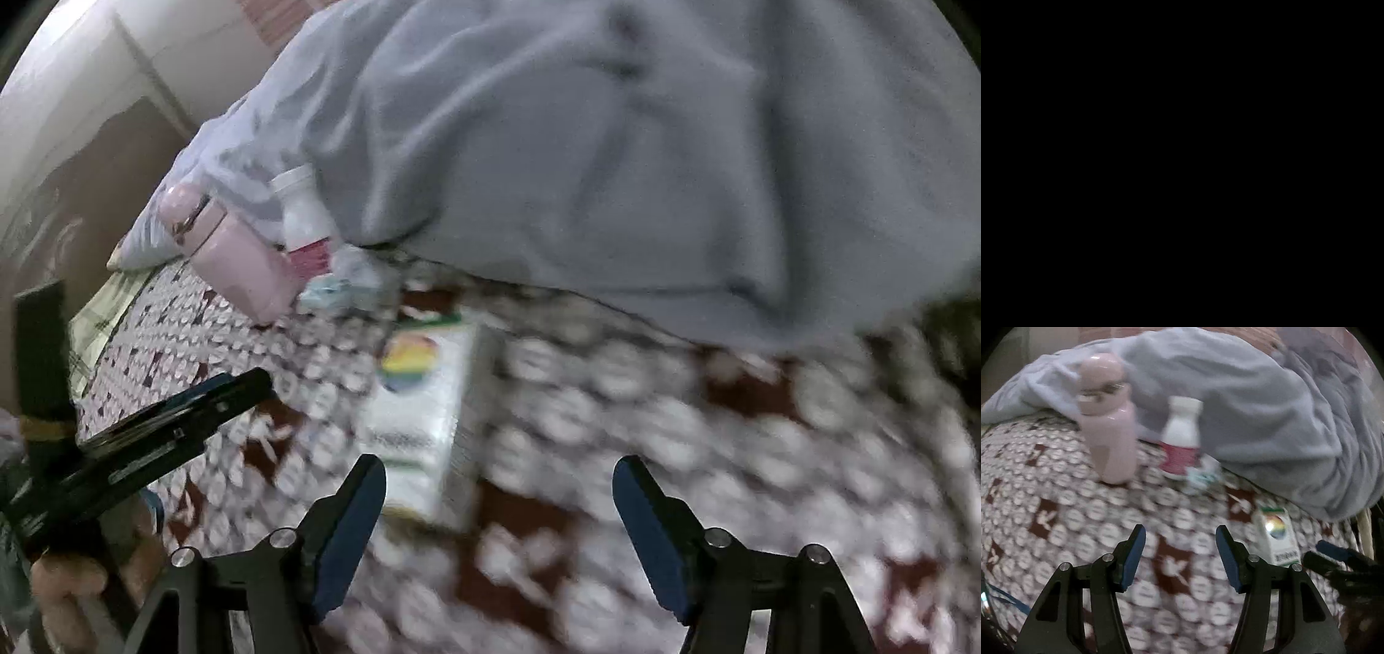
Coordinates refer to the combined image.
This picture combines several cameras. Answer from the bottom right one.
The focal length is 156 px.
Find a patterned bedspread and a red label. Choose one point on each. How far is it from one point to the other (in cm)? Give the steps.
Patterned bedspread: at (1087, 528), depth ≈ 16.2 cm
Red label: at (1179, 457), depth ≈ 20.2 cm
Gap in the image plane ≈ 14.4 cm
Depth gap = 20.2 − 16.2 = 4.0 cm
Distance = √(gap in the image plane² + depth gap²) = √(14.4² + 4.0²) = 14.9 cm
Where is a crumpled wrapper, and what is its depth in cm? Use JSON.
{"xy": [1202, 477], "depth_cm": 20.0}
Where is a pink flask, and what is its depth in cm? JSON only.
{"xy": [1109, 428], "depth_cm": 14.2}
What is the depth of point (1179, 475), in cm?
20.9
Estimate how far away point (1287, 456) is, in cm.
16.8
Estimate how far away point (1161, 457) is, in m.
0.25
